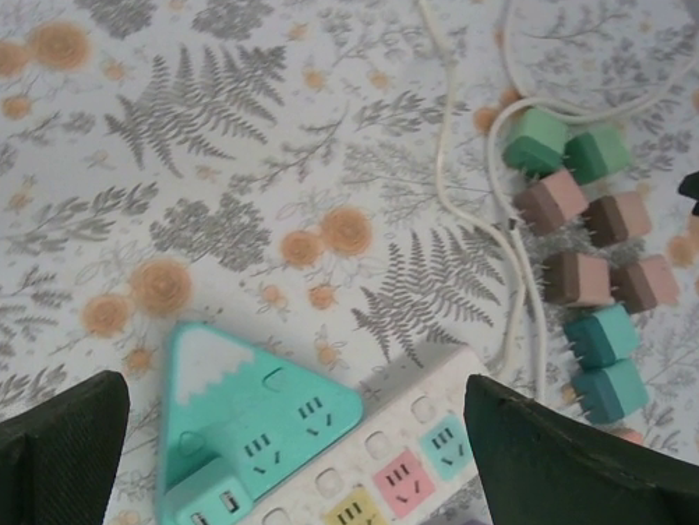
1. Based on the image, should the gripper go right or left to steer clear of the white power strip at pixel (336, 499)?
left
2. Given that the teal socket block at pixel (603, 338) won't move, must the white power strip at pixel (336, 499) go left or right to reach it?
right
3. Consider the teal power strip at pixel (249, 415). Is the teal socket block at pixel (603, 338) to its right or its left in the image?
right
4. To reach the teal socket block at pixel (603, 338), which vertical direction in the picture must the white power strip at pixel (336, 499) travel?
up
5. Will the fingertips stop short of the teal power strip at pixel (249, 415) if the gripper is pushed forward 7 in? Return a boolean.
false
